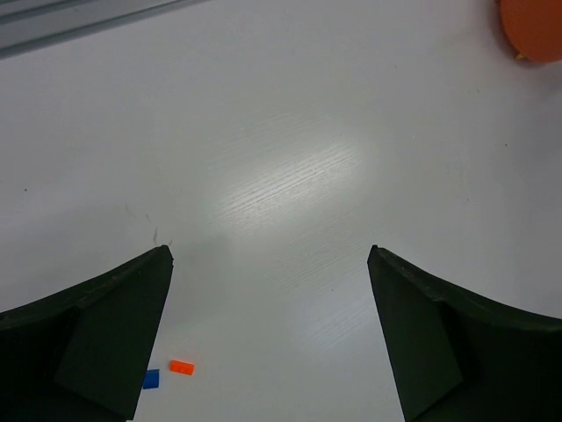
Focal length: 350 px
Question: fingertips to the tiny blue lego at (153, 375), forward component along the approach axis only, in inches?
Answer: 0.7 in.

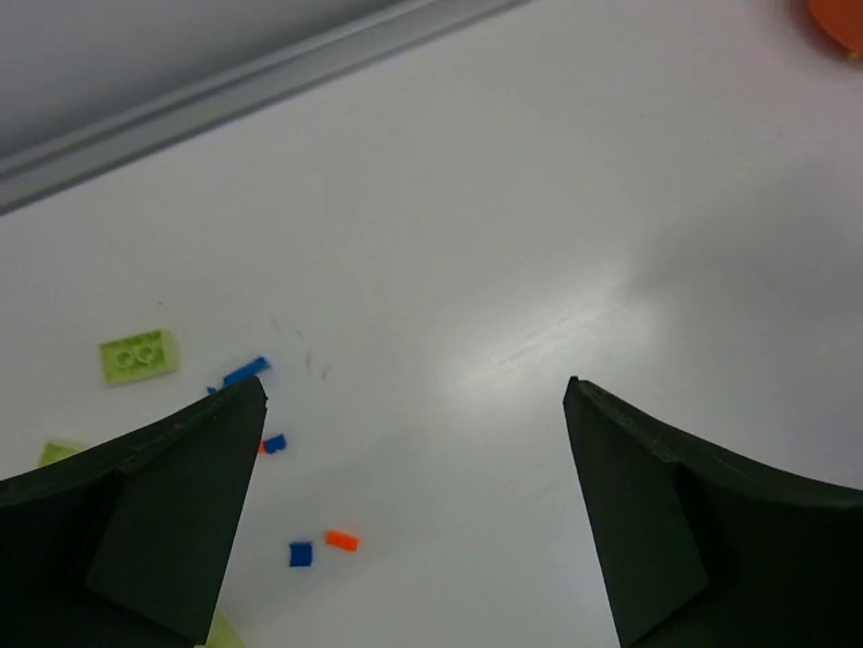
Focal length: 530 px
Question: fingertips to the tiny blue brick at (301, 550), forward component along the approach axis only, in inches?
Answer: 1.7 in.

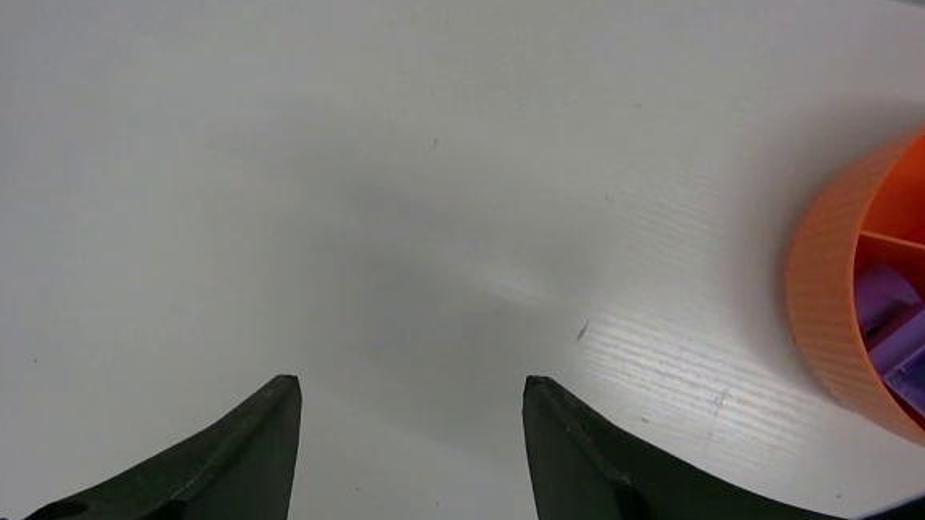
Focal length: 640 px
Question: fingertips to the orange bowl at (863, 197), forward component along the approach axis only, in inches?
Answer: 4.1 in.

